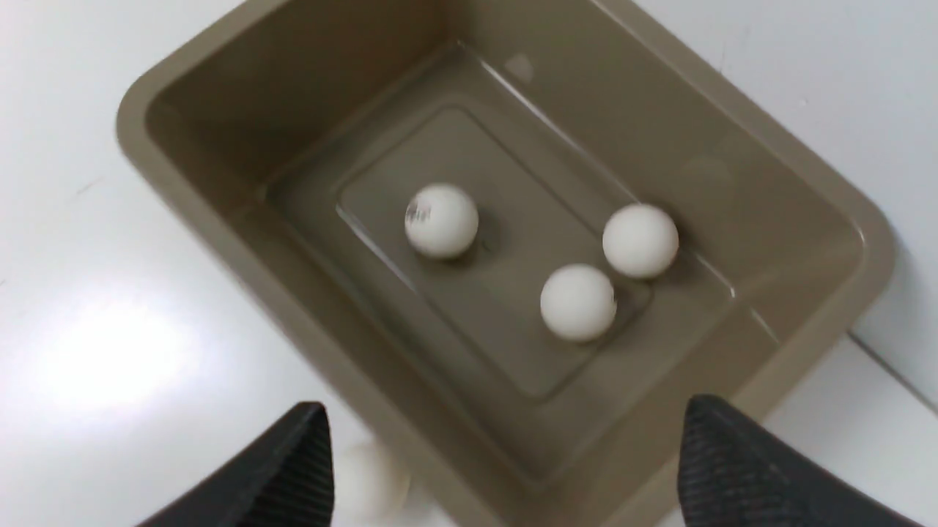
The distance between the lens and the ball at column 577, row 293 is 14 inches.
